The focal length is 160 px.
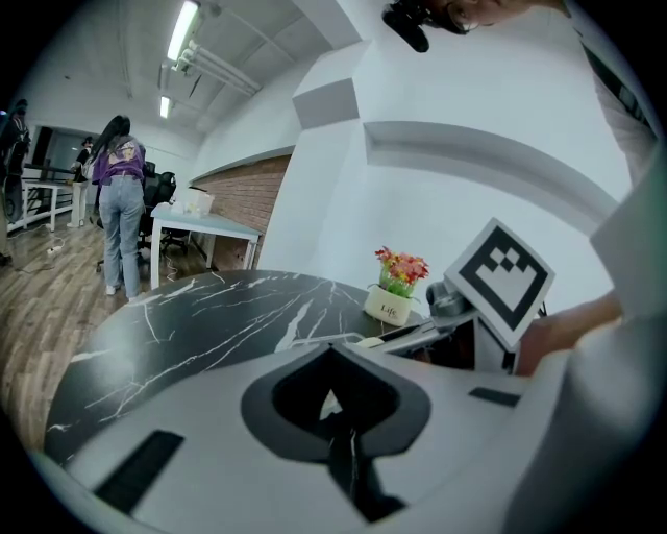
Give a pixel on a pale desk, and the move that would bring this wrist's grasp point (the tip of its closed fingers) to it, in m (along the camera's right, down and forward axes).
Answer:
(210,224), offset (-0.871, -0.348, 0.815)

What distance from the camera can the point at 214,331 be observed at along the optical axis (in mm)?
175

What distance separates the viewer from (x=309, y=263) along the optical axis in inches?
27.34

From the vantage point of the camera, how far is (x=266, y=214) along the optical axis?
123.7cm

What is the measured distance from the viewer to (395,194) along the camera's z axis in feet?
2.237

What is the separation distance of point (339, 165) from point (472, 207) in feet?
1.991

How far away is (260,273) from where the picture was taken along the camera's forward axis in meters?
0.441

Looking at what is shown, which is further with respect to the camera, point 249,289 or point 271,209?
point 271,209

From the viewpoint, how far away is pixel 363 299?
511 millimetres

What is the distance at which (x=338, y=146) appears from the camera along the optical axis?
641 mm

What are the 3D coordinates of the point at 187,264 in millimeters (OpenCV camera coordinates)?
(-1964, -29, 1676)

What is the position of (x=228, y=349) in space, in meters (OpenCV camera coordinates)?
(-0.126, 0.101, 0.157)

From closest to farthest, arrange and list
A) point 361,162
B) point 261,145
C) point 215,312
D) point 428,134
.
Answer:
point 215,312, point 428,134, point 361,162, point 261,145

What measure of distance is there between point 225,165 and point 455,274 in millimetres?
2467

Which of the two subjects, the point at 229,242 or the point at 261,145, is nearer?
the point at 261,145

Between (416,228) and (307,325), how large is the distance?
61.5 centimetres

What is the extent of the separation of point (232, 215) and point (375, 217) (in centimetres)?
165.0

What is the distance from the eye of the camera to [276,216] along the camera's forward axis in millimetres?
836
